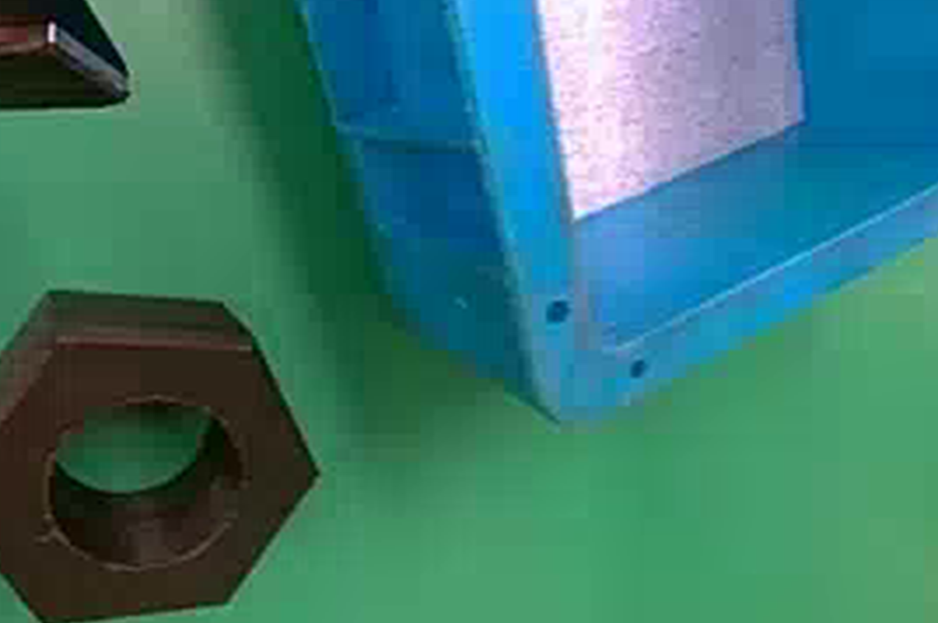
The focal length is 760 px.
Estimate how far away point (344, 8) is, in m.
0.229
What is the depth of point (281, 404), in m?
0.223
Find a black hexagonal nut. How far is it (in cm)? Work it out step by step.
Pixel: (124, 372)
Endpoints: (24, 599), (232, 317)
Span in the image = √((232 − 24)² + (599 − 317)²) = 350 px
Physical span ≈ 9.4 cm
Distance from the camera = focal length × physical span ÷ span in the image = 760 × 9.4 ÷ 350 = 20.4 cm
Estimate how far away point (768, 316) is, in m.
0.235
